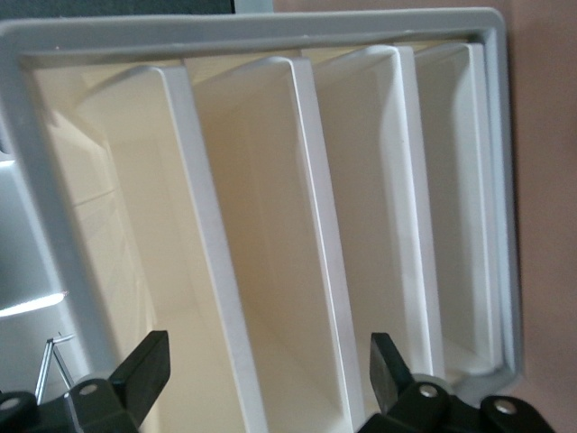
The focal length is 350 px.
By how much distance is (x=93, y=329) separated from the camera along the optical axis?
0.515 ft

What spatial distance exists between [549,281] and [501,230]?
4.7 centimetres

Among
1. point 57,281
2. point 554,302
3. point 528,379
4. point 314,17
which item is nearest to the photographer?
point 57,281

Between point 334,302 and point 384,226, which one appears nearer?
point 334,302

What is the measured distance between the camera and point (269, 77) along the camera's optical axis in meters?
0.207

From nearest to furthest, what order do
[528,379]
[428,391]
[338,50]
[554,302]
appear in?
1. [428,391]
2. [338,50]
3. [554,302]
4. [528,379]

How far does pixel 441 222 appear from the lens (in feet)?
0.951

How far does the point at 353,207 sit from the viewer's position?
0.288 m

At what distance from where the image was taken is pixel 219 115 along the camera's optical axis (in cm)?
34.9

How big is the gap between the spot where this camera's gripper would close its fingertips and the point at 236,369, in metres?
0.034

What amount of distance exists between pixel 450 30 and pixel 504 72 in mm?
54

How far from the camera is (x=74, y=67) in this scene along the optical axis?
15.6 cm

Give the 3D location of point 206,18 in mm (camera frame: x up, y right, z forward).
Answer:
(93, -39, 161)

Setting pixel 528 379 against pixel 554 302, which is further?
pixel 528 379

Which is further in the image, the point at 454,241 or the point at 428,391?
the point at 454,241

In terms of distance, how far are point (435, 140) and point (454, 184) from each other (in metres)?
0.038

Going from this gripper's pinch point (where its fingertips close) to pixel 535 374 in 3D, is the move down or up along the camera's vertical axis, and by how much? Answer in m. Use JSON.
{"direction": "down", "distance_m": 0.059}

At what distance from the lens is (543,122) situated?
229 millimetres

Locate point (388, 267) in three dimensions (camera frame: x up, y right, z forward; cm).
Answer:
(-3.6, 7.4, 26.6)

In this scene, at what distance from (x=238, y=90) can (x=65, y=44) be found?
115 millimetres

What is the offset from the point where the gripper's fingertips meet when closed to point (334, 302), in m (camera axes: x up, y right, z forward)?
(0.013, 0.036, 0.046)

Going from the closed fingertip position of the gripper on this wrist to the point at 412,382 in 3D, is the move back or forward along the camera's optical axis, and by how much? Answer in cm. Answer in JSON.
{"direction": "back", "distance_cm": 5.0}

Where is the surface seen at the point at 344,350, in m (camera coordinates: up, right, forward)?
(-0.081, 0.033, 0.218)

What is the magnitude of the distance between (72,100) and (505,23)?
0.280 metres

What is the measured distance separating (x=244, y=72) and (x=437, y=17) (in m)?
0.123

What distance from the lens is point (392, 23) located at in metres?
0.199

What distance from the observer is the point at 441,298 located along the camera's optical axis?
1.008ft
